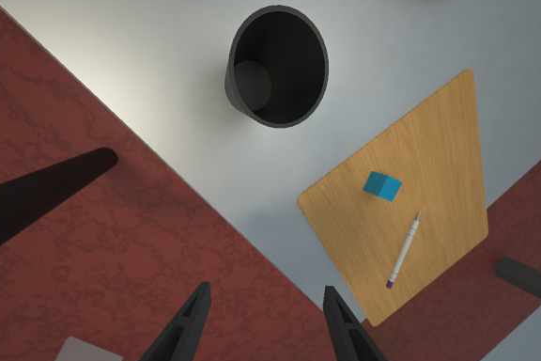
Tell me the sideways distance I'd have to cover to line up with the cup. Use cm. right by 0.7 cm
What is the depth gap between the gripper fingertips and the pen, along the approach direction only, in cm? 22.2 cm
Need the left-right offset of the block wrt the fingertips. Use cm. right by 14.1 cm
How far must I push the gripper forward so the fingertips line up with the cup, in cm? 12.3 cm
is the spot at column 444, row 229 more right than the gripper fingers yep
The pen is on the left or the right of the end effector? right
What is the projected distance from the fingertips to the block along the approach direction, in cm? 16.9 cm
